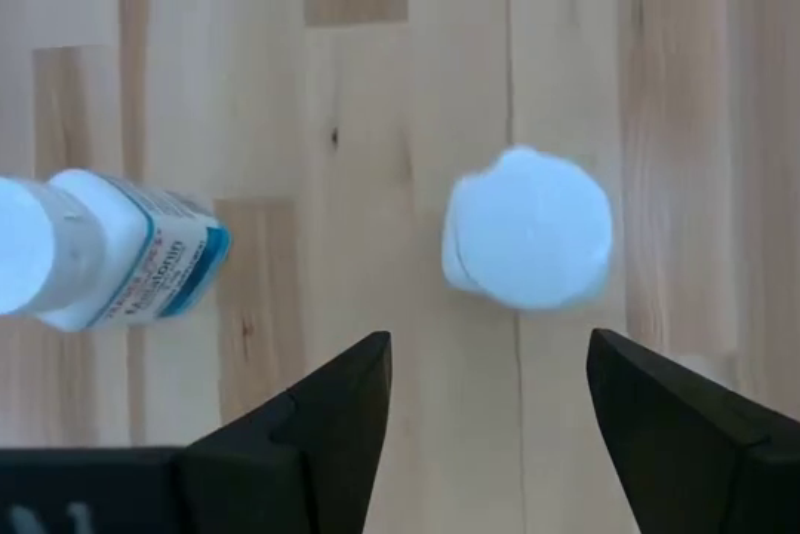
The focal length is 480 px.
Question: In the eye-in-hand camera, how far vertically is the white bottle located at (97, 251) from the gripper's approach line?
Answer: In the eye-in-hand camera, the up/down gap between the gripper's aim and the white bottle located at (97, 251) is 0.4 in up.

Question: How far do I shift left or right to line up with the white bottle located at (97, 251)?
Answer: The lateral shift required before the jaws line up with the white bottle located at (97, 251) is 4.7 in to the left.

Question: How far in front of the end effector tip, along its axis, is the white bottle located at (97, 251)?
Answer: To be level with the white bottle located at (97, 251), the gripper must still advance 1.7 in.

